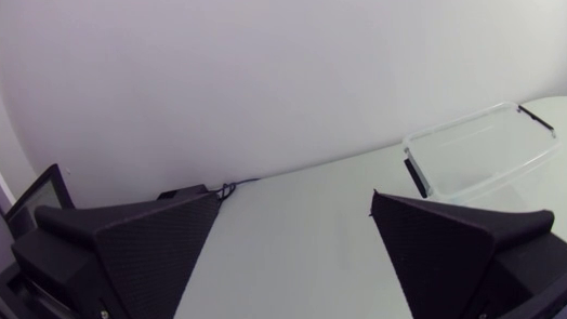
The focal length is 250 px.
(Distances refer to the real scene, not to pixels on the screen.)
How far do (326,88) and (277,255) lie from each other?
17.73 inches

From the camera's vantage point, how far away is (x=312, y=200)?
65.2 cm

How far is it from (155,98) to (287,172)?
513 mm

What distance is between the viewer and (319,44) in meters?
0.58

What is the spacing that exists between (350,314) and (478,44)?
76.5 cm

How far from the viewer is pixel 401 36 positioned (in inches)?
20.89

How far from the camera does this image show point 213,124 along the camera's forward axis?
2.470 feet

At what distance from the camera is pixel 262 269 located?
1.685ft

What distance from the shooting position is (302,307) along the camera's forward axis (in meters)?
0.40

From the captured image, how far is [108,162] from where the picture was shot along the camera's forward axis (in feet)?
3.07

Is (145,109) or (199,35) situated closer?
(199,35)

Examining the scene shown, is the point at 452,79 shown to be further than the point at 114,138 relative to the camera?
No

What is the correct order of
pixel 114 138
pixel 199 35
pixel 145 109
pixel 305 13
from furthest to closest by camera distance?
pixel 114 138 > pixel 145 109 > pixel 199 35 > pixel 305 13

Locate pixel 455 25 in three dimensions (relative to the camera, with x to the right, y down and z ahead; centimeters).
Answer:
(47.5, -35.9, 47.9)

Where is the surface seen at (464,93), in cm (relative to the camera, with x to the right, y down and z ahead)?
(55.4, -18.9, 58.1)

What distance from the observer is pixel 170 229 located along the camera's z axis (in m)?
0.08

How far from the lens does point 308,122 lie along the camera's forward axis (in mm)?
709

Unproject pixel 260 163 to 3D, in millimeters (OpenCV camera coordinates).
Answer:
(-77, 15, 815)

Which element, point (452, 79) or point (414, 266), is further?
point (452, 79)

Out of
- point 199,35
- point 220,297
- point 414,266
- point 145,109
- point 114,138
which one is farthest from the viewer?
point 114,138

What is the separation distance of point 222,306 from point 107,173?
92.0cm

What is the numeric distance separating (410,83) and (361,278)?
52.1cm

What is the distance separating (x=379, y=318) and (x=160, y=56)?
850 mm
